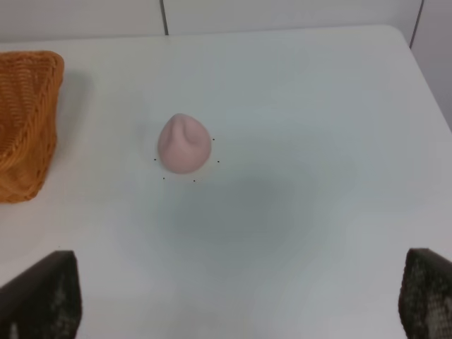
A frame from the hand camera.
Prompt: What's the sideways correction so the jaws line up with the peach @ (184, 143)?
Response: For the peach @ (184, 143): 4.8cm to the left.

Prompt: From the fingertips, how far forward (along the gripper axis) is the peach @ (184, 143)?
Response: Around 35.0cm to go.

